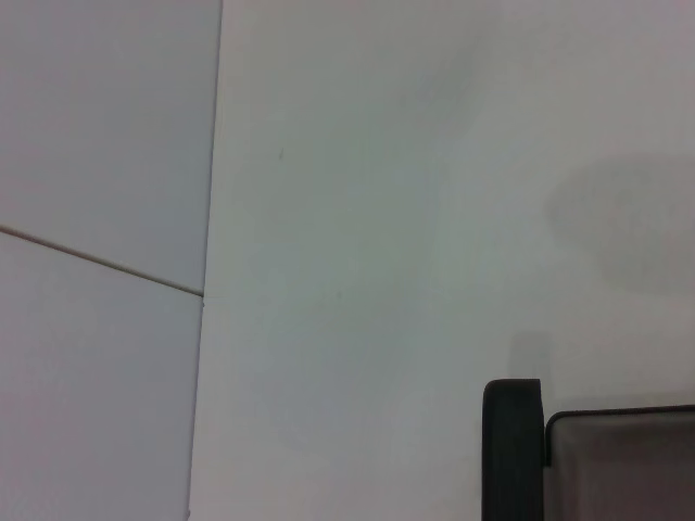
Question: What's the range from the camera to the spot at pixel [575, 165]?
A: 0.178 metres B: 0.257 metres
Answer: B

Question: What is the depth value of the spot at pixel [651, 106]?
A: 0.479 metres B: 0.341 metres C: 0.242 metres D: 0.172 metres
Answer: C

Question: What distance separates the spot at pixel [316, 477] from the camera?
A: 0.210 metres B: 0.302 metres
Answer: B

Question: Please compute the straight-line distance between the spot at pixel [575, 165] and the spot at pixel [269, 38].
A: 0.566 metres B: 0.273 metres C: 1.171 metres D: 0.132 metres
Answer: B

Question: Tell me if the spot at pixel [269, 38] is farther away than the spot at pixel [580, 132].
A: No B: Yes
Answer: B

